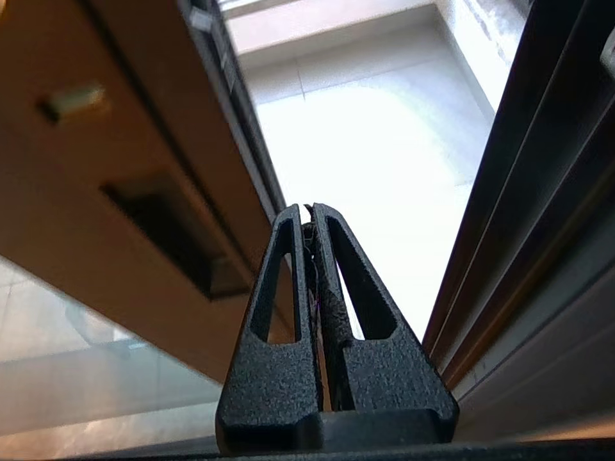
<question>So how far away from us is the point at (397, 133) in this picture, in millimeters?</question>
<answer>1531 millimeters.</answer>
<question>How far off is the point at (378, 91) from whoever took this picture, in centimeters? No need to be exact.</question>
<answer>163 centimeters.</answer>
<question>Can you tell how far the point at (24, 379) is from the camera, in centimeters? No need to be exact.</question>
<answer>123 centimeters.</answer>
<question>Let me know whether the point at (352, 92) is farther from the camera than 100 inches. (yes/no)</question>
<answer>No.</answer>
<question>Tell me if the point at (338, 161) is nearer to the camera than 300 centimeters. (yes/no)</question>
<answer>Yes.</answer>
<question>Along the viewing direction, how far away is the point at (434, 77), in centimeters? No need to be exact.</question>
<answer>163 centimeters.</answer>
